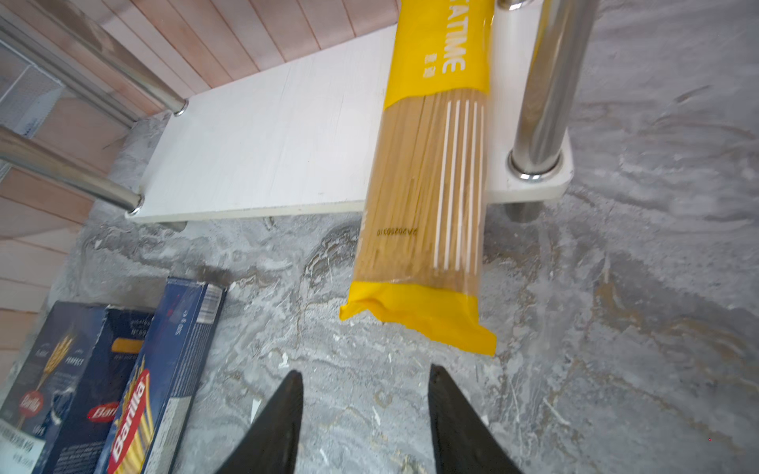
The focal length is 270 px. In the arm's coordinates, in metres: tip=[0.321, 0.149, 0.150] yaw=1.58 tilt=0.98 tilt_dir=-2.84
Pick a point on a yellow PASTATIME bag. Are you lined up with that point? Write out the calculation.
Yellow PASTATIME bag: at (415, 283)
Going straight down, the gripper lands at: (435, 379)
Gap right in the picture ≈ 0.009 m (measured in the arm's xy plane; from this camera angle, the point appears left of the landing spot)
Gap up in the picture ≈ 0.046 m
Picture right, in the arm's axes = (cos(yaw), sin(yaw)) = (cos(1.58), sin(1.58)) = (-0.009, 1.000)
Picture up, in the arm's axes = (-sin(yaw), cos(yaw)) = (-1.000, -0.009)
Move = gap right × picture right + gap up × picture up = 0.009 × (-0.009, 1.000) + 0.046 × (-1.000, -0.009) = (-0.046, 0.009) m
Target = tip + move = (0.321, 0.149) + (-0.046, 0.009) = (0.275, 0.158) m
Length of the move = √((-0.046)² + 0.009²) = 0.047 m
Lined up (within 0.02 m)? 0.047 ≥ 0.02, so no
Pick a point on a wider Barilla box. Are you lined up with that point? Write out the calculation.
Wider Barilla box: at (64, 395)
Going straight down, the gripper lands at: (435, 379)
Gap right in the picture ≈ -0.353 m
Gap up in the picture ≈ -0.020 m
Picture right, in the arm's axes = (cos(yaw), sin(yaw)) = (cos(1.58), sin(1.58)) = (-0.009, 1.000)
Picture up, in the arm's axes = (-sin(yaw), cos(yaw)) = (-1.000, -0.009)
Move = gap right × picture right + gap up × picture up = -0.353 × (-0.009, 1.000) + (-0.020) × (-1.000, -0.009) = (0.023, -0.353) m
Target = tip + move = (0.321, 0.149) + (0.023, -0.353) = (0.344, -0.204) m
Length of the move = √(0.023² + (-0.353)²) = 0.354 m
Lined up (within 0.02 m)? 0.354 ≥ 0.02, so no
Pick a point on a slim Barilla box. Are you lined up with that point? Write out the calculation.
Slim Barilla box: at (154, 407)
Going straight down, the gripper lands at: (435, 379)
Gap right in the picture ≈ -0.268 m
Gap up in the picture ≈ -0.028 m
Picture right, in the arm's axes = (cos(yaw), sin(yaw)) = (cos(1.58), sin(1.58)) = (-0.009, 1.000)
Picture up, in the arm's axes = (-sin(yaw), cos(yaw)) = (-1.000, -0.009)
Move = gap right × picture right + gap up × picture up = -0.268 × (-0.009, 1.000) + (-0.028) × (-1.000, -0.009) = (0.030, -0.268) m
Target = tip + move = (0.321, 0.149) + (0.030, -0.268) = (0.351, -0.119) m
Length of the move = √(0.030² + (-0.268)²) = 0.270 m
Lined up (within 0.02 m)? 0.270 ≥ 0.02, so no
